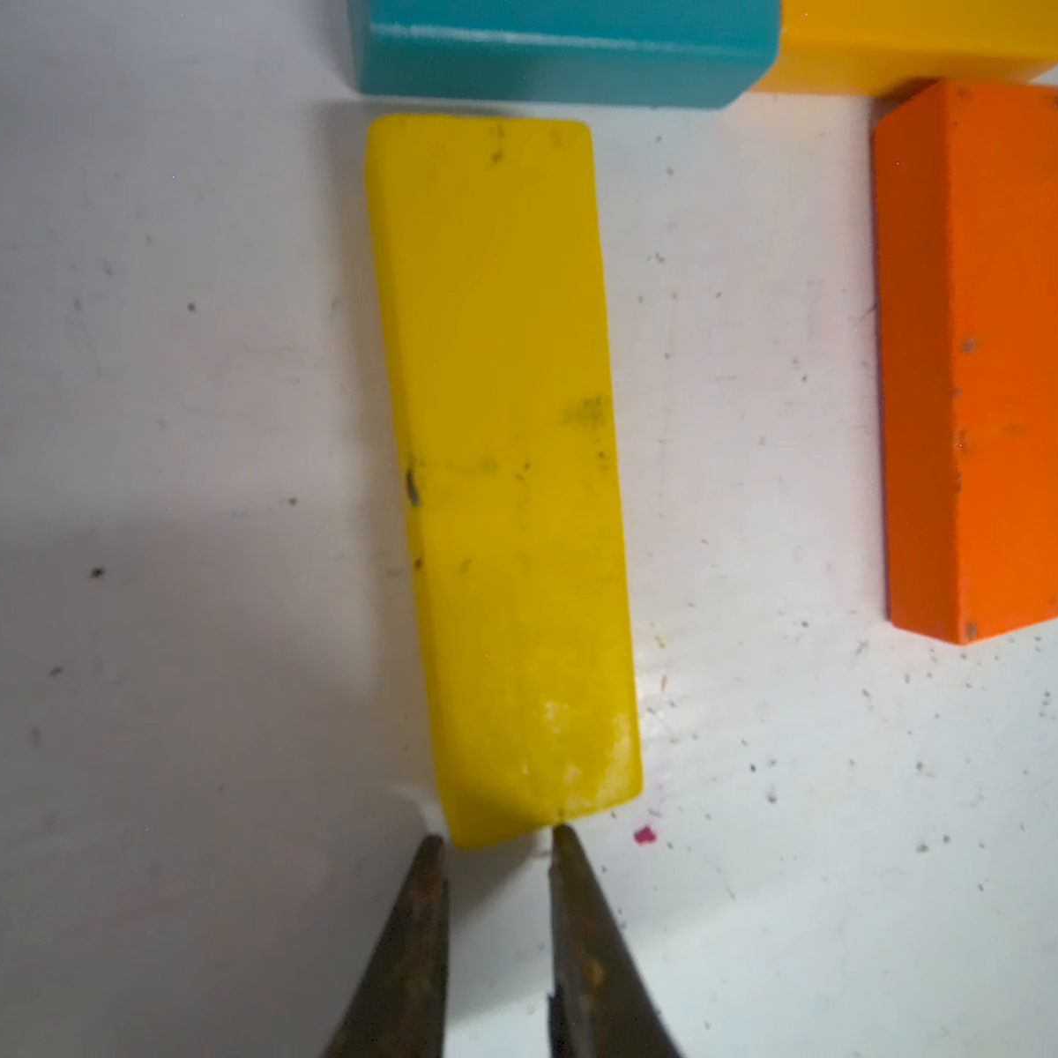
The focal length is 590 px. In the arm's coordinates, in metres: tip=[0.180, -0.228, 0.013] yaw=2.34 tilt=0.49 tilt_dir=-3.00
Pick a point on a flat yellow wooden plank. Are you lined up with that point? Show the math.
Flat yellow wooden plank: pixel (503, 478)
Where the gripper would land: (486, 839)
Error right in the picture ≈ -0.002 m
Error up in the picture ≈ 0.057 m
Picture right, in the arm's axes = (cos(yaw), sin(yaw)) = (cos(2.34), sin(2.34)) = (-0.696, 0.718)
Picture up, in the arm's axes = (-sin(yaw), cos(yaw)) = (-0.718, -0.696)
Move = error right × picture right + error up × picture up = -0.002 × (-0.696, 0.718) + 0.057 × (-0.718, -0.696) = (-0.040, -0.041) m
Goal = tip + move = (0.180, -0.228) + (-0.040, -0.041) = (0.140, -0.269) m
Length of the move = √((-0.040)² + (-0.041)²) = 0.057 m
Lined up (within 0.02 m)? 0.057 ≥ 0.02, so no
